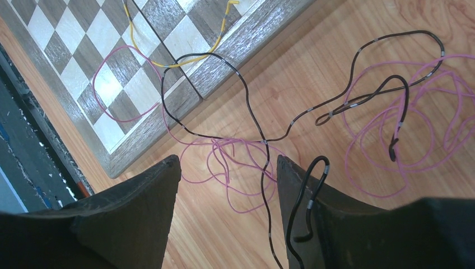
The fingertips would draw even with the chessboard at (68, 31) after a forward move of 13.1 centimeters.
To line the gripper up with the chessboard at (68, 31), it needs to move 14.8 centimeters left.
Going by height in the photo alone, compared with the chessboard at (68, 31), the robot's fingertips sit lower.
